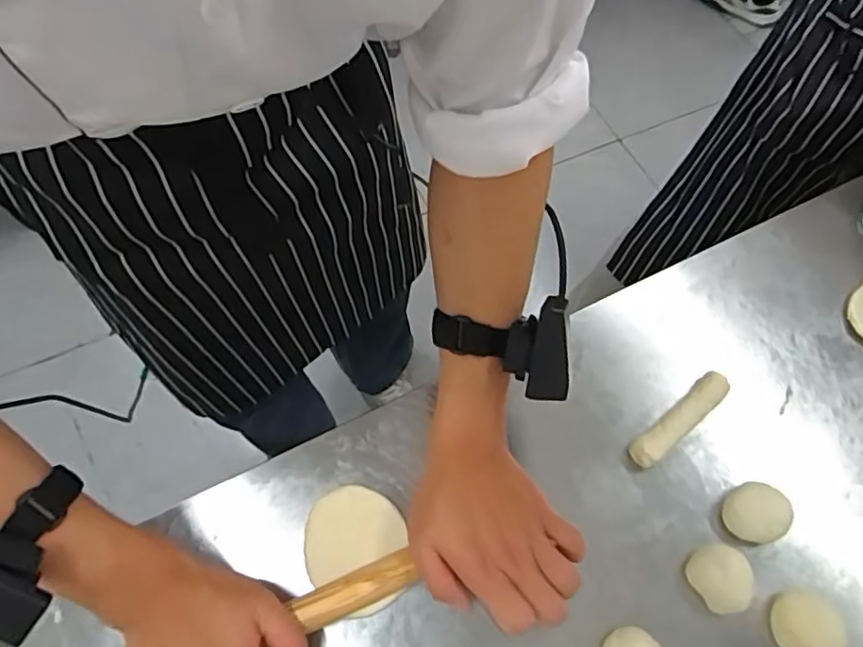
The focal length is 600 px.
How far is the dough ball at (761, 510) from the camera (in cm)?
48.4
